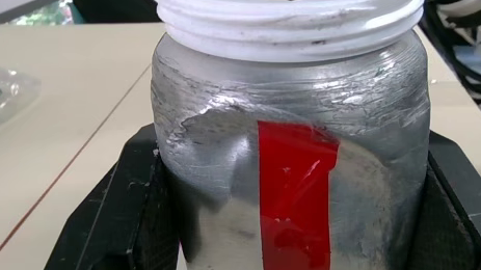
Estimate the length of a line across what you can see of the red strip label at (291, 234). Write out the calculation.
True span ≈ 1.0 cm
Opposite edges: (262, 234), (328, 234)
Apparent span = 328 − 262 = 66 px
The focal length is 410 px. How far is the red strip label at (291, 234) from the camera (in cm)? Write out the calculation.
Distance from the camera = focal length × true span / apparent span = 410 × 1.0 / 66 = 6.2 cm
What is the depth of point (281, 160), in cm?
6.0
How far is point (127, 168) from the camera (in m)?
0.072
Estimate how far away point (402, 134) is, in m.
0.062
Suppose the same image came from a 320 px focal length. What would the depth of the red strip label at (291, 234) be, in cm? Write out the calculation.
Distance from the camera = focal length × true span / apparent span = 320 × 1.0 / 66 = 4.8 cm
